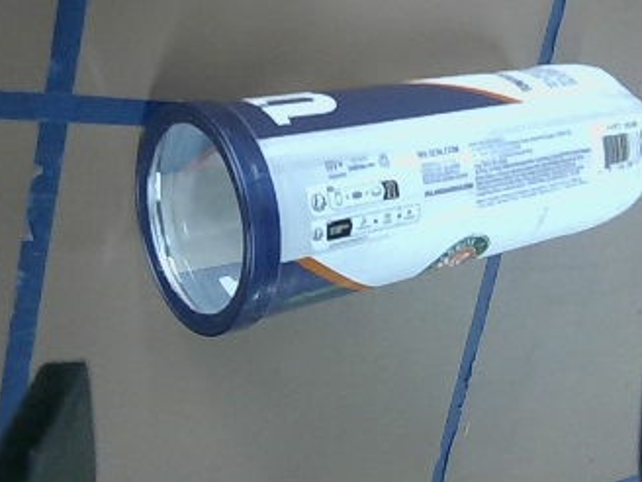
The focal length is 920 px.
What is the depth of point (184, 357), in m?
0.362
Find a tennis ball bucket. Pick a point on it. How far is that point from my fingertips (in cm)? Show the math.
Where the fingertips would meet: pixel (365, 375), depth ≈ 15.9 cm
Tennis ball bucket: pixel (276, 200), depth ≈ 27.4 cm
Ahead = object depth − fingertip depth = 27.4 − 15.9 = 11.5 cm
Right of the fingertips ≈ -1.8 cm
Down from the fingertips ≈ -2.4 cm
Total distance = √(ahead² + right² + down²) = √(11.5² + (-1.8)² + (-2.4)²) = 11.9 cm
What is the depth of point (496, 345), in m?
0.482
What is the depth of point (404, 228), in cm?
30.5
